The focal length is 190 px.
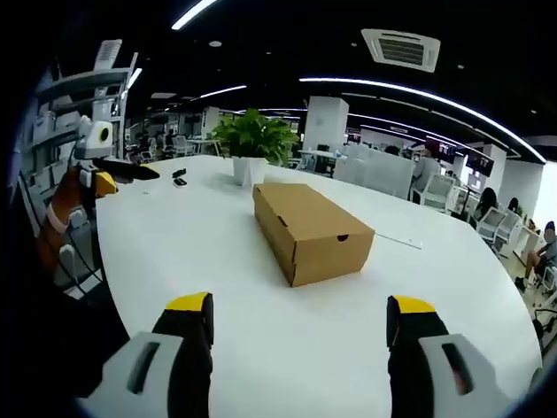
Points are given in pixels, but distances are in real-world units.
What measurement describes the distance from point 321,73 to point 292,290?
4.568m

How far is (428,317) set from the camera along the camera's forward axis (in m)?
0.059

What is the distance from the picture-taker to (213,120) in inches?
209.58

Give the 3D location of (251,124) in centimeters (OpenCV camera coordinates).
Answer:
(-11.2, -33.3, 68.0)

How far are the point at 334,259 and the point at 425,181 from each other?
2.887 meters

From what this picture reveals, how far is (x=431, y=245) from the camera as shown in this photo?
43.3 cm

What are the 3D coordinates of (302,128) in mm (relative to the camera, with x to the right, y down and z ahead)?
(680, -2388, 5177)

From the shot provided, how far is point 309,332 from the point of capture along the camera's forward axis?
0.208 m

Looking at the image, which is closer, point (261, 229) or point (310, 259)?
point (310, 259)

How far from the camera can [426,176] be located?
2.170 m

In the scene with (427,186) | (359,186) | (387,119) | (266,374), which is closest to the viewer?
(266,374)

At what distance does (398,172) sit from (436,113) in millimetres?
4900

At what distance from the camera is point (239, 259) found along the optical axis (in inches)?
13.67

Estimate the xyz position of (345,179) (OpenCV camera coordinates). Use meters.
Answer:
(0.444, -0.200, 1.177)

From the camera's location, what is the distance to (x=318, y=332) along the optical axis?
0.208 meters

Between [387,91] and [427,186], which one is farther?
[387,91]

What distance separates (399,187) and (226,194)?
0.994 metres

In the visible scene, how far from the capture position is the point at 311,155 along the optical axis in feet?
12.866

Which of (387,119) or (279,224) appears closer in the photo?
(279,224)

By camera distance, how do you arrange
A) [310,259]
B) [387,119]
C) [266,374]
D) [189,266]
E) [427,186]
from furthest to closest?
[387,119], [427,186], [189,266], [310,259], [266,374]

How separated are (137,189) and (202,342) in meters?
0.857

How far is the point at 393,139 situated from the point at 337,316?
6.100 m

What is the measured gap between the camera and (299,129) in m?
5.181
